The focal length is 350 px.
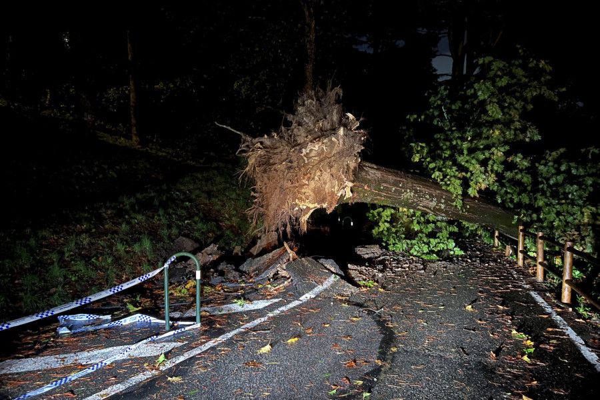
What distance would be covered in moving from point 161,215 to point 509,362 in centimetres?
846

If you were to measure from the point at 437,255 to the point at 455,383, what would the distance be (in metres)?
5.60

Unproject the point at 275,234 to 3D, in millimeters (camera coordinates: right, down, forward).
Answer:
(-608, 857, 8633)

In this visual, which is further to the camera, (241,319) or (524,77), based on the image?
(524,77)

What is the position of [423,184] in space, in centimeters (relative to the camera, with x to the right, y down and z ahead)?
(280, -36, 788)

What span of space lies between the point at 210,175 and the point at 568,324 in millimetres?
12112

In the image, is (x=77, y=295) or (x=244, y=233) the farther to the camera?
(x=244, y=233)

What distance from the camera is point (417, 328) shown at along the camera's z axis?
5008mm

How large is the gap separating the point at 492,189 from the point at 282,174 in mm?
4970

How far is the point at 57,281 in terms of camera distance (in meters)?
6.52

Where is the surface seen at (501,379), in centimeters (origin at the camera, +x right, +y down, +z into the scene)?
(217, 194, 374)

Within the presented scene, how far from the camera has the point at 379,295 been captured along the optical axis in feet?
20.6

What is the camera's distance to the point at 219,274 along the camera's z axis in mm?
7324

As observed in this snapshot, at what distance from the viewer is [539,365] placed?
3980 millimetres

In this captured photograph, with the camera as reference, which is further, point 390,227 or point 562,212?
point 390,227

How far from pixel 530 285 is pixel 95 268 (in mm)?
8667

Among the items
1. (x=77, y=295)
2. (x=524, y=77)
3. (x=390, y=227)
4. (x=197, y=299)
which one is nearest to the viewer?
(x=197, y=299)

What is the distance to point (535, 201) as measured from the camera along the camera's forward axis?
7.77m

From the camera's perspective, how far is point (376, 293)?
638 cm

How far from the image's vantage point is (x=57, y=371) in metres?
4.02

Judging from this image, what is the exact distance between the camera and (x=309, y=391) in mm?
3578

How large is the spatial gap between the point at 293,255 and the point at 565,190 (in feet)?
18.8

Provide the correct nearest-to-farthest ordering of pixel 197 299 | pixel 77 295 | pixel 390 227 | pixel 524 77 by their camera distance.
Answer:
pixel 197 299 < pixel 77 295 < pixel 524 77 < pixel 390 227
